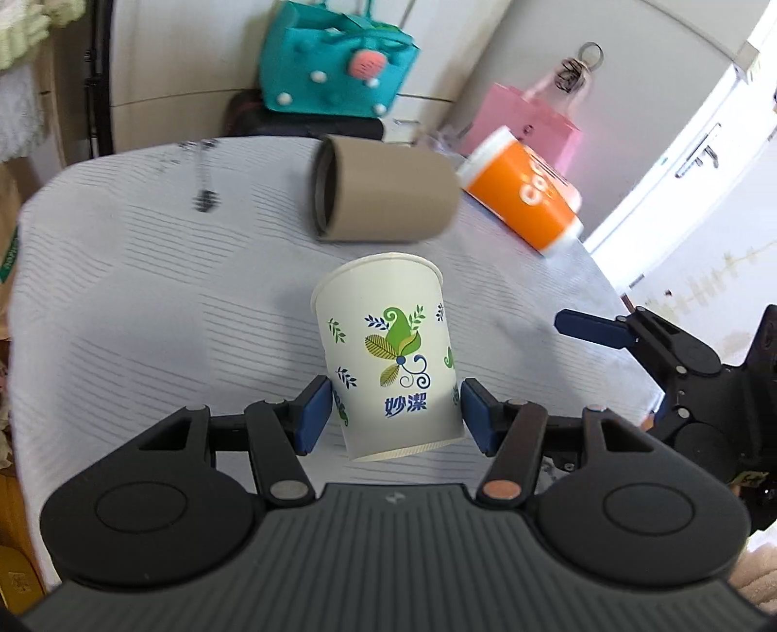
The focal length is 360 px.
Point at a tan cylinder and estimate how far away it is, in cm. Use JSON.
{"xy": [373, 191], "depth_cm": 22.8}
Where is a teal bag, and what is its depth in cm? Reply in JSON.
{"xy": [325, 62], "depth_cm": 56.9}
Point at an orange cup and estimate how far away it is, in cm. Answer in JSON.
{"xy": [500, 174], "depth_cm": 34.1}
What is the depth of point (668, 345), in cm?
18.3
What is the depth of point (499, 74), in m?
0.958
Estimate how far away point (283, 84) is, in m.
0.585
